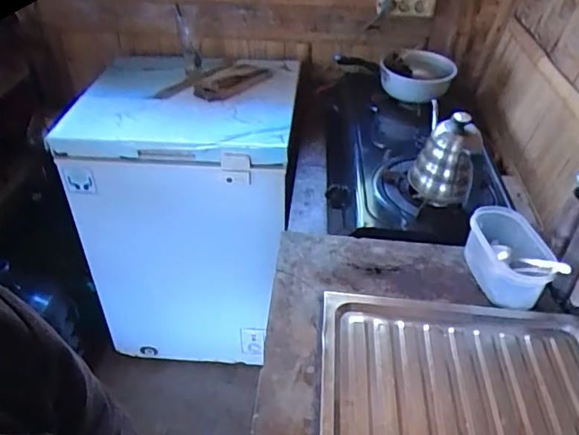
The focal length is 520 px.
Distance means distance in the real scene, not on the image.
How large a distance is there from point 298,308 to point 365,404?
191mm

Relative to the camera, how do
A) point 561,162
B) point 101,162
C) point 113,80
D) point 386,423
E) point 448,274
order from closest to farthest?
point 386,423 → point 448,274 → point 561,162 → point 101,162 → point 113,80

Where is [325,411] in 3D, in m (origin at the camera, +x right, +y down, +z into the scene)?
(0.046, 0.248, 0.664)

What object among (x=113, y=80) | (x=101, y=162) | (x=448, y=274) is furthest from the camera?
(x=113, y=80)

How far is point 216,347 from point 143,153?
71.9cm

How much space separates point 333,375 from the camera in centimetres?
69.8

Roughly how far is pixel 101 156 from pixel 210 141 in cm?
27.5

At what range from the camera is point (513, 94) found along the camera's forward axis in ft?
4.627

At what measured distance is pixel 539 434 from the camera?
65.2 centimetres

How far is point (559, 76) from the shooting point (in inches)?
46.21

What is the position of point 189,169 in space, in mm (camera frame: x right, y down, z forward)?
(-249, -119, 1290)

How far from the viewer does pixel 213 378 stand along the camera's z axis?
67.60 inches

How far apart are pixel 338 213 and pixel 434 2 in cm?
79.1

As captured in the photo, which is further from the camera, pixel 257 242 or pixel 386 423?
pixel 257 242

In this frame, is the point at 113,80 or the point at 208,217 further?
the point at 113,80

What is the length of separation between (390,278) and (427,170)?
0.285m

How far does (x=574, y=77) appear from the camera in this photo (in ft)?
3.719

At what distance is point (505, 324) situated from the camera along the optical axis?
0.791m

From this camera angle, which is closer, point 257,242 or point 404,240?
point 404,240

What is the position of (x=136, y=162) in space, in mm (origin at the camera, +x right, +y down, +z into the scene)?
(-380, -136, 1290)

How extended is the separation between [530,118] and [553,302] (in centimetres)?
61.8

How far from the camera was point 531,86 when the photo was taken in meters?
1.284

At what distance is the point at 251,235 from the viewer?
4.494 feet
